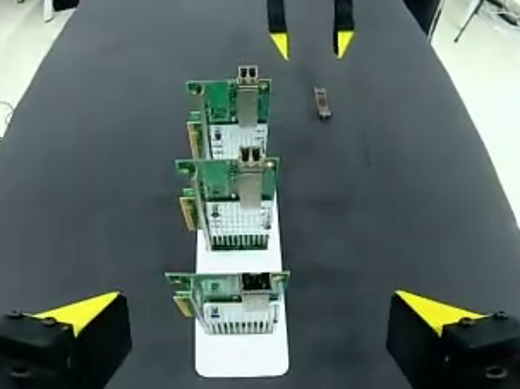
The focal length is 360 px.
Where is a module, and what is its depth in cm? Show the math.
Position in the image: (229, 119)
Opposite edges: (193, 112), (268, 112)
Apparent size = 268 - 193 = 75 px
Real size ≈ 6.0 cm
Depth = focal length × real size / apparent size = 360 × 6.0 / 75 = 28.8 cm
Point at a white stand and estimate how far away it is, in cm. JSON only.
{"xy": [225, 355], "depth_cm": 28.1}
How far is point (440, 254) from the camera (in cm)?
34.1
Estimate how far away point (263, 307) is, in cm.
23.2
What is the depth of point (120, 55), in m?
0.519
